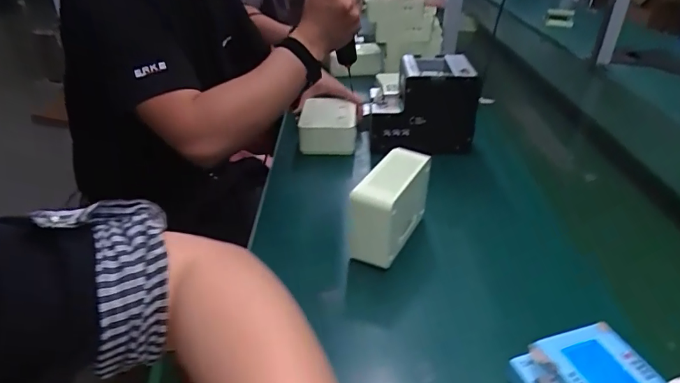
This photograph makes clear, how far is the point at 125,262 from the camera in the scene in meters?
0.245

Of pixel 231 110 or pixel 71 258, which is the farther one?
pixel 231 110

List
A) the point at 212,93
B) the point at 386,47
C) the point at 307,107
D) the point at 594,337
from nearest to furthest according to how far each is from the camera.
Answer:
the point at 594,337 → the point at 212,93 → the point at 307,107 → the point at 386,47

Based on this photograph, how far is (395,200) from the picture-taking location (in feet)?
1.752

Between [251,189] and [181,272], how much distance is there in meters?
0.684

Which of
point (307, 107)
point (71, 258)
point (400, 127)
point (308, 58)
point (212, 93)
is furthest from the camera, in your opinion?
point (307, 107)

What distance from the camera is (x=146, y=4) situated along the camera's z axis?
2.383 ft

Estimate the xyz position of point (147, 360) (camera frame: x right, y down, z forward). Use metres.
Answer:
(-0.111, 0.098, 0.265)

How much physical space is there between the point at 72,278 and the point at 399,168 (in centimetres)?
42.0

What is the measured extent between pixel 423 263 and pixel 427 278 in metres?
0.025

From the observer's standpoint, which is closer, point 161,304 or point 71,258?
point 71,258

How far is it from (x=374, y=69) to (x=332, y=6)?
61.3cm

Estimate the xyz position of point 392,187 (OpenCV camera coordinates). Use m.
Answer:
(0.063, -0.005, 0.550)

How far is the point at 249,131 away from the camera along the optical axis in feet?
2.235

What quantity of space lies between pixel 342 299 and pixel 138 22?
1.972 ft

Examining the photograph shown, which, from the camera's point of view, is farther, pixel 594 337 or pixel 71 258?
pixel 594 337

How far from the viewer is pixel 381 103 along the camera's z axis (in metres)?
0.863

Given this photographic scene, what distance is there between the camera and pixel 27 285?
21.0cm

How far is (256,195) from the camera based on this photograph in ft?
3.097

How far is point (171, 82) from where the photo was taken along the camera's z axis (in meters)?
0.642

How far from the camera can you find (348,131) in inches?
33.00

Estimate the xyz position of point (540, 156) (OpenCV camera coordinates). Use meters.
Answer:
(0.383, -0.066, 0.877)

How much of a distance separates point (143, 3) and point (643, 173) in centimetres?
128.4
